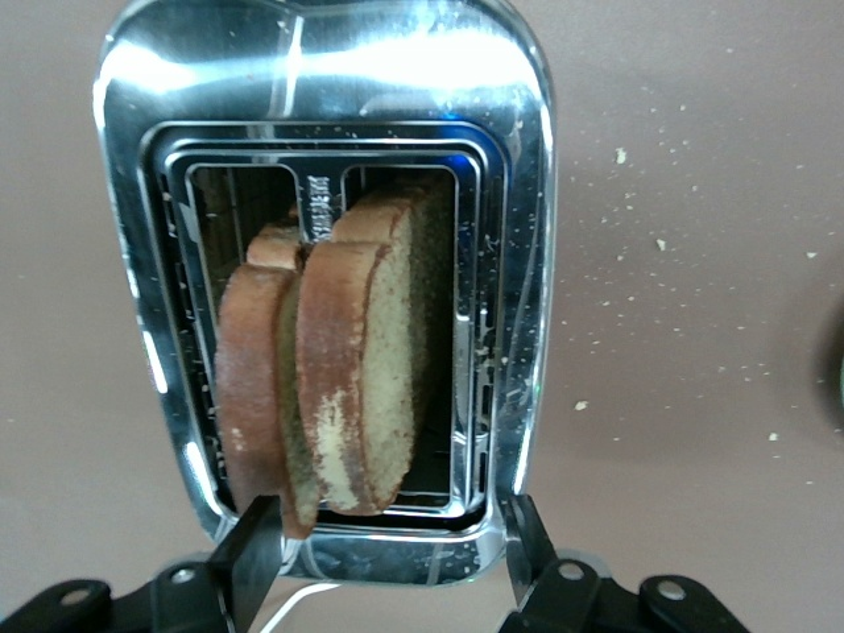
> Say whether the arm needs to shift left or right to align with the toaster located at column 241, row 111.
Left.
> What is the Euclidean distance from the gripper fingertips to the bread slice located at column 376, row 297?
0.072 m.
